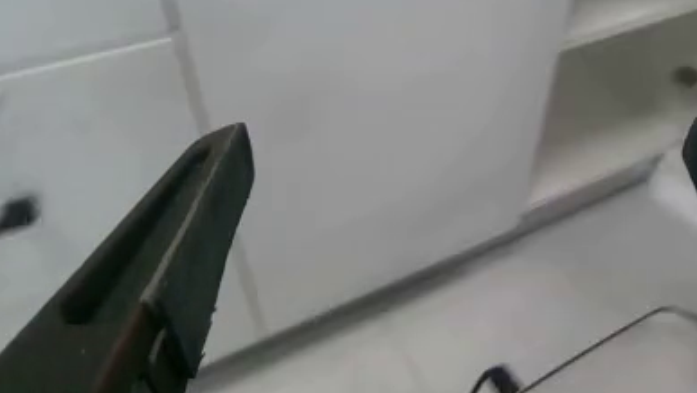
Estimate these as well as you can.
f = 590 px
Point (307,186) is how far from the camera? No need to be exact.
I'd estimate 62 centimeters.
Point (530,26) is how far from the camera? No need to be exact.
I'd estimate 60 centimeters.
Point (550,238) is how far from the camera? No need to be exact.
I'd estimate 96 centimeters.
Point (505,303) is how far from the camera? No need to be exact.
I'd estimate 88 centimeters.
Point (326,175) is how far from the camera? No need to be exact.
I'd estimate 62 centimeters.
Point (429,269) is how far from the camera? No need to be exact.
I'd estimate 92 centimeters.
